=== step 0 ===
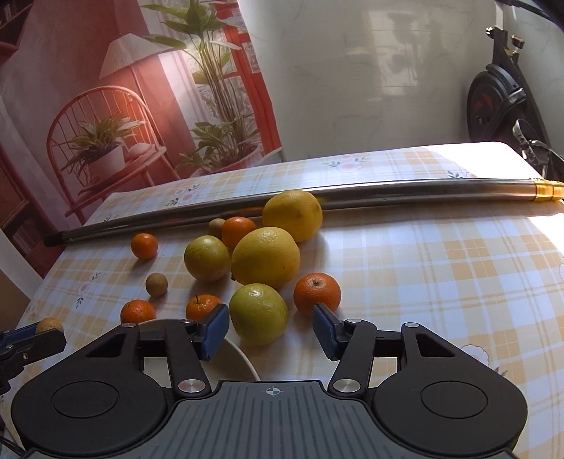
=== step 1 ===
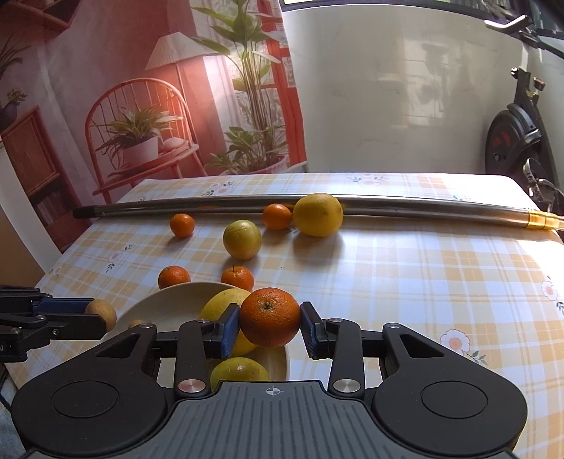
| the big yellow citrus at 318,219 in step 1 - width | 0.06 meters |
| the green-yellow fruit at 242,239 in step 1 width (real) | 0.05 meters |
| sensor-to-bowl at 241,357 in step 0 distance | 0.17 meters |
